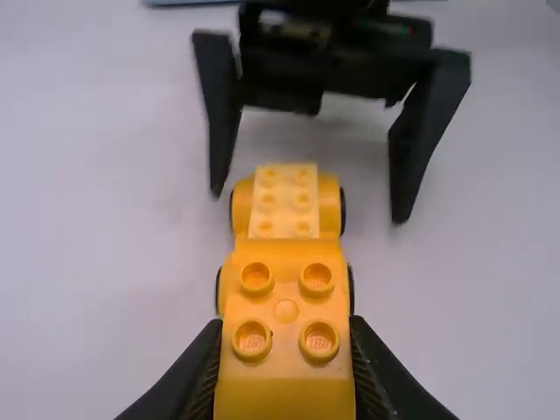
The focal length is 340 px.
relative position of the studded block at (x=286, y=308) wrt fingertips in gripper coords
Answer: Left 0.1 centimeters, then up 1.2 centimeters, then back 0.2 centimeters
